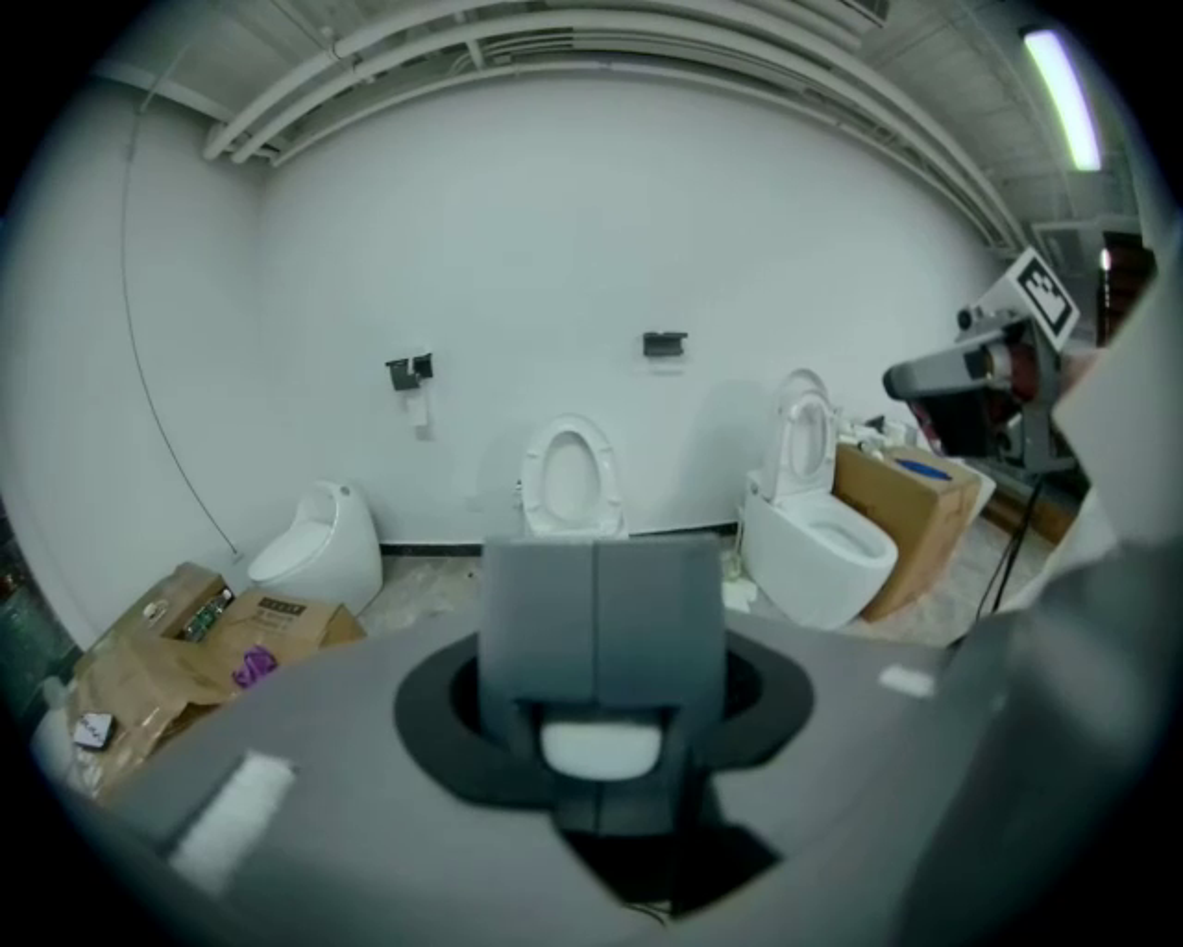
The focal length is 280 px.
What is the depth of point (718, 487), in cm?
139.2
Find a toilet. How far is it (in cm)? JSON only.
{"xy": [568, 465], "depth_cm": 98.2}
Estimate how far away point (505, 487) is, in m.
1.32
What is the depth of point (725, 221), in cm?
93.7
